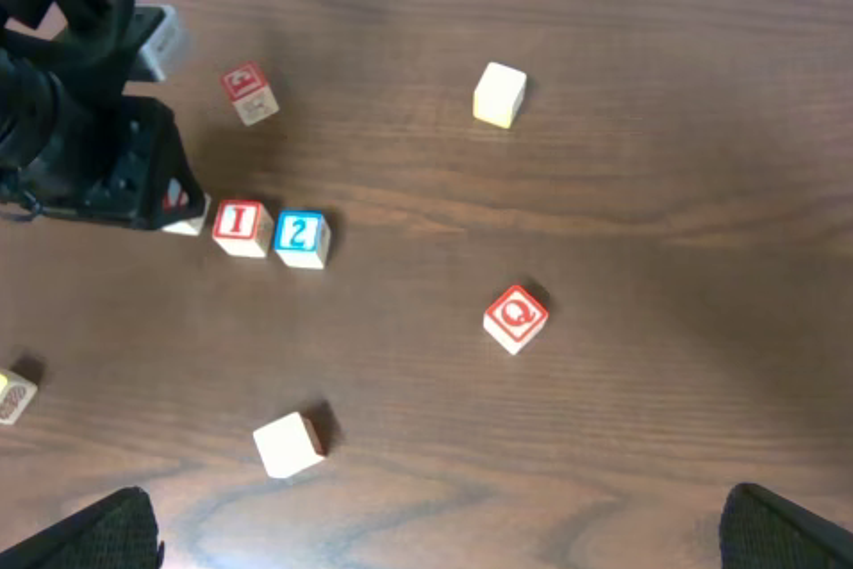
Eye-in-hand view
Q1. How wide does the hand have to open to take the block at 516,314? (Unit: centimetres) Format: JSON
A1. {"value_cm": 3.6}

